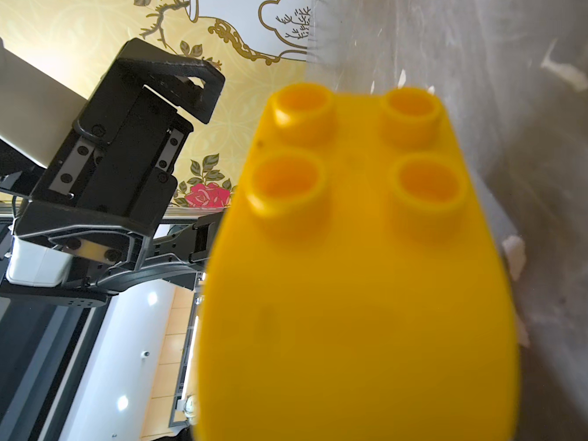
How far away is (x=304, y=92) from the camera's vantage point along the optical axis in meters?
0.070

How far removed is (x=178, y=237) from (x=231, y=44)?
359mm

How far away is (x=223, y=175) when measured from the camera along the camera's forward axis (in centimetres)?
81.8

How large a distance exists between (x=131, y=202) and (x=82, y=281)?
1.239 ft

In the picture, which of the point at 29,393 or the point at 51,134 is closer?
the point at 51,134

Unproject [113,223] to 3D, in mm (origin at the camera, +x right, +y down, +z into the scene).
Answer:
(-95, 1, 182)

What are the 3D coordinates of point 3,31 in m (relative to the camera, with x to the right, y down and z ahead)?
(-0.502, -0.312, 0.625)

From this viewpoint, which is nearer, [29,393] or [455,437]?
[455,437]

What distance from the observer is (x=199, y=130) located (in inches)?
28.77

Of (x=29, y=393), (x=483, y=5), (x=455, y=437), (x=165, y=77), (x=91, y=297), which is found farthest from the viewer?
(x=29, y=393)

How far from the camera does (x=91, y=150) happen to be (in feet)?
0.688

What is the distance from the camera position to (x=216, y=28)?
1.862 ft

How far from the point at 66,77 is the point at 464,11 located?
0.804 m

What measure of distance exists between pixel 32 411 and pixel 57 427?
0.185 m

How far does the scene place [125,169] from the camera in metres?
0.221

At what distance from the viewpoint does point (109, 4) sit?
0.569 meters

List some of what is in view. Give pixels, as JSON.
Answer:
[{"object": "blurred yellow brick", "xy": [353, 292]}]

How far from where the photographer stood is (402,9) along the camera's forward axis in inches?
4.57
